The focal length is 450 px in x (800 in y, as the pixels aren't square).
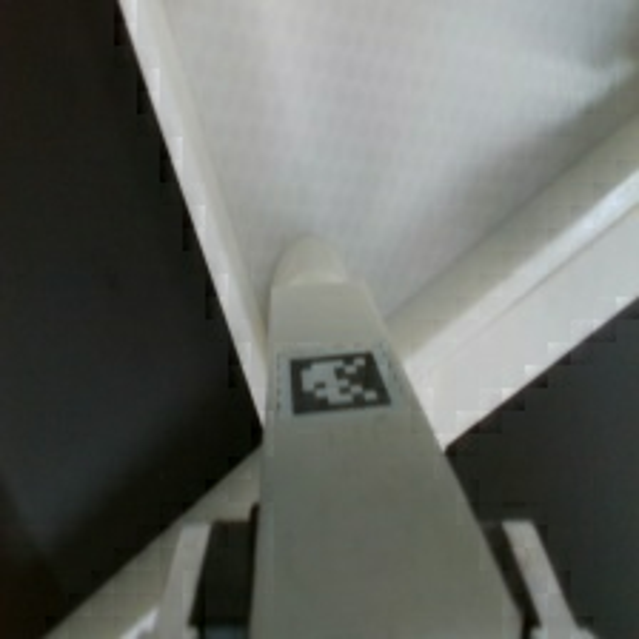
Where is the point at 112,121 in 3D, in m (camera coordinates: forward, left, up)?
(0.168, 0.078, 0.040)

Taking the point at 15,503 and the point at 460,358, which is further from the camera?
the point at 15,503

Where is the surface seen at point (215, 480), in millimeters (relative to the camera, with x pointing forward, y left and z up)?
(204, 49, -42)

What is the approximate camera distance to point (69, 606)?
0.680 feet

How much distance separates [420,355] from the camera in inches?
6.76

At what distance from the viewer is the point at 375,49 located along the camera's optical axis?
17.2 centimetres

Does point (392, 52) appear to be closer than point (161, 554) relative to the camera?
Yes

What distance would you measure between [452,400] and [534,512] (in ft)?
0.278

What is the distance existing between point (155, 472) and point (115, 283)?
0.165ft

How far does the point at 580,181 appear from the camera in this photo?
182 mm

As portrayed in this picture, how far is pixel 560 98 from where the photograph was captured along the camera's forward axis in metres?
0.184

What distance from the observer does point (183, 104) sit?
0.150m

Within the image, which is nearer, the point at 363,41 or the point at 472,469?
the point at 363,41

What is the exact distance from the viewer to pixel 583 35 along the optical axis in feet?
0.589

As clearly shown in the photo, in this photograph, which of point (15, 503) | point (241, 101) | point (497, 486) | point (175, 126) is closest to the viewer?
point (175, 126)

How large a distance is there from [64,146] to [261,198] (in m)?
0.073

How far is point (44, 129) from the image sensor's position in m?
0.165

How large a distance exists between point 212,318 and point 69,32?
0.077 meters

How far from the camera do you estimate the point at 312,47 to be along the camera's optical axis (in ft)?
0.554

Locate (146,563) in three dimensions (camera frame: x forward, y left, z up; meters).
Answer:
(0.199, 0.078, -0.062)

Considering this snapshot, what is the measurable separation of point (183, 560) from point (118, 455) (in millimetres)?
133

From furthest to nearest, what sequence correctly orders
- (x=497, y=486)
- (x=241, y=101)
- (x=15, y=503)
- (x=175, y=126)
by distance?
1. (x=497, y=486)
2. (x=15, y=503)
3. (x=241, y=101)
4. (x=175, y=126)

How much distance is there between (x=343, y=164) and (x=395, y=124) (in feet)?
0.072
